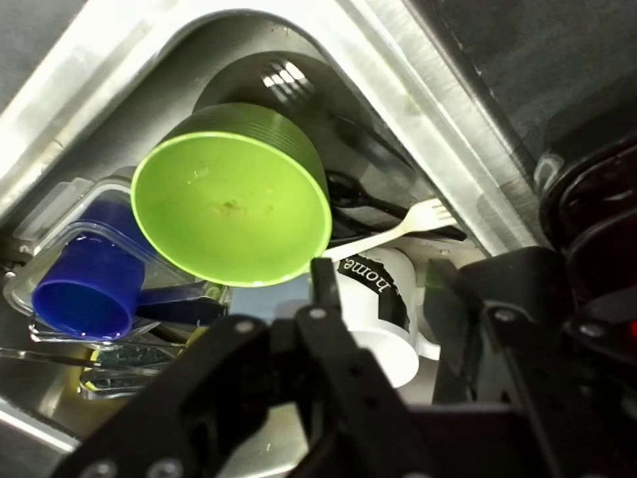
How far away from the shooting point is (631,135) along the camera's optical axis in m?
0.190

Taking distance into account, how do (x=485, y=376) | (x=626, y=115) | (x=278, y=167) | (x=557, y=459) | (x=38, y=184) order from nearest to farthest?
(x=557, y=459) < (x=485, y=376) < (x=626, y=115) < (x=38, y=184) < (x=278, y=167)

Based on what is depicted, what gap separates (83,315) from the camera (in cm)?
41.3

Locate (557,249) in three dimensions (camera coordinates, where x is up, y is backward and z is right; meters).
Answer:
(-0.004, -0.212, 0.101)

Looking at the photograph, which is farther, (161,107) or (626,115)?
(161,107)

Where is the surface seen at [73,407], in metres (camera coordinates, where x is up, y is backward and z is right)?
(-0.182, -0.513, -0.263)

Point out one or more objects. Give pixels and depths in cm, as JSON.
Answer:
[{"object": "green bowl", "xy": [232, 210], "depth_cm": 39.4}, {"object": "sink", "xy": [428, 113], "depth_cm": 23.4}, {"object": "pale fork", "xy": [405, 226], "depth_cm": 43.0}]

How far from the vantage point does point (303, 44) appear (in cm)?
33.6

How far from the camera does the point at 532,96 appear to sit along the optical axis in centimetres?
22.6

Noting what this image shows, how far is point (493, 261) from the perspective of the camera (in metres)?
0.219

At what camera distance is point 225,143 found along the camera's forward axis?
0.345 metres

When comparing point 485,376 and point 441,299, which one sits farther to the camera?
point 441,299

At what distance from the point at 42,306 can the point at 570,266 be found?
0.383 metres

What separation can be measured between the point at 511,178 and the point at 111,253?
31.0 centimetres

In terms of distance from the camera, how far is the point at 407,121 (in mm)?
237

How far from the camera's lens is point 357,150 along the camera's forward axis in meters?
0.398

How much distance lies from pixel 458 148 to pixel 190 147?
184mm

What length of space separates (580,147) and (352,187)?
9.25 inches
